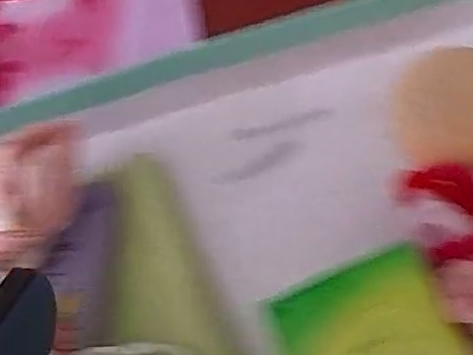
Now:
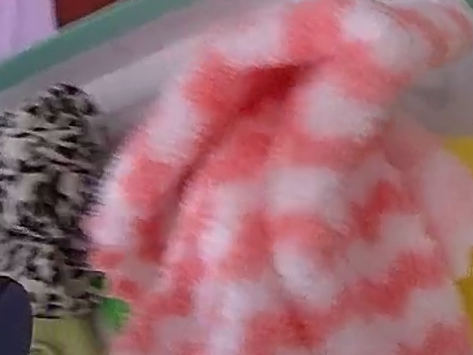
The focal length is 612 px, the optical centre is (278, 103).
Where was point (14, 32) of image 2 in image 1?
[146, 29]
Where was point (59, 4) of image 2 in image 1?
[205, 9]
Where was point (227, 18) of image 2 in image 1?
[390, 47]
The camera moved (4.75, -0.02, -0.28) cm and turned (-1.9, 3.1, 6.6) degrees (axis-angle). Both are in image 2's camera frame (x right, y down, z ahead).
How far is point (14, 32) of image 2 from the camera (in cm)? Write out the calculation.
In image 1: (146, 29)
Lens distortion: too large to triangulate
Estimated depth ≈ 26.8 cm
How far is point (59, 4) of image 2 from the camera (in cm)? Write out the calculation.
In image 1: (205, 9)
Lens distortion: too large to triangulate
Estimated depth ≈ 27.1 cm
